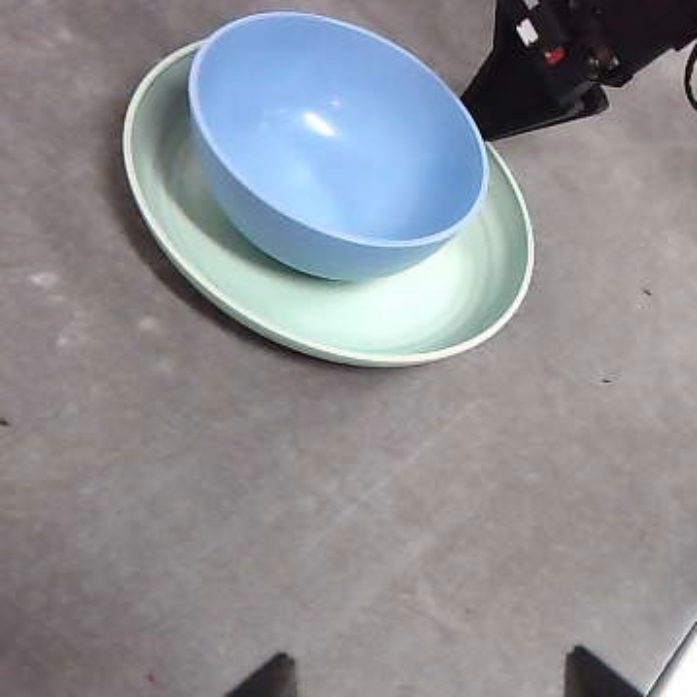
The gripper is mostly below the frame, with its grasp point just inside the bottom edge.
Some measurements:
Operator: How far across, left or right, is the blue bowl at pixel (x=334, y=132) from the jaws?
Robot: Relative to the jaws, the side-to-side position of the blue bowl at pixel (x=334, y=132) is 5.1 cm to the left.
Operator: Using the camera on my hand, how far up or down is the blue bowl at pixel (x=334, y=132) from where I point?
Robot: The gripper's vertical error to the blue bowl at pixel (x=334, y=132), expressed in its own frame, is 7.2 cm up.
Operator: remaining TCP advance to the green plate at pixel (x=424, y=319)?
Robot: The fingertips would draw level with the green plate at pixel (x=424, y=319) after a forward move of 32.1 cm.
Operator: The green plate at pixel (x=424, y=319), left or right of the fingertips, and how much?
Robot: To be in line with the green plate at pixel (x=424, y=319), the fingertips should slide 0.6 cm to the left.
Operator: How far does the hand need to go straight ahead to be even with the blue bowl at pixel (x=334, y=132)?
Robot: Looking down the gripper's axis, the fingertips are behind the blue bowl at pixel (x=334, y=132) by 37.3 cm.
